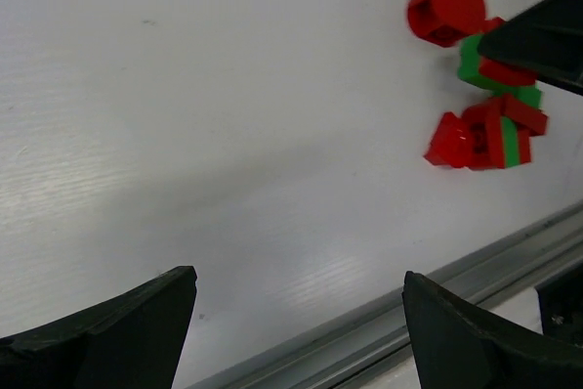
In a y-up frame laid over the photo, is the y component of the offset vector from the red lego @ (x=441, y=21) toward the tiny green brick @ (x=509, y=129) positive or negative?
negative

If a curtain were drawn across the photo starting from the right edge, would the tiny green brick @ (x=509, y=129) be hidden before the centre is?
yes

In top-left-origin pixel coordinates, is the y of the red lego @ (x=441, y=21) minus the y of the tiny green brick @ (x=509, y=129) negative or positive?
negative

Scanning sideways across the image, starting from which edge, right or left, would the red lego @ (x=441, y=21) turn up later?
left

